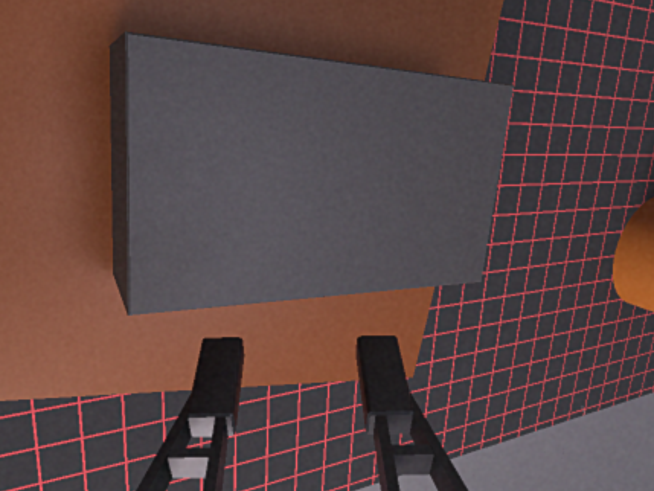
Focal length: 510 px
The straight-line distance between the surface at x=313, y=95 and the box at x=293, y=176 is 3.1 cm.
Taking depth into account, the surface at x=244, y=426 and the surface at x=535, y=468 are 186.7 cm apart.
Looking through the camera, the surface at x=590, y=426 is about 192.3 cm away.
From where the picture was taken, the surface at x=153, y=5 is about 20.1 cm away.
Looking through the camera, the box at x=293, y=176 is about 19.3 cm away.
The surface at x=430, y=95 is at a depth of 21.4 cm.
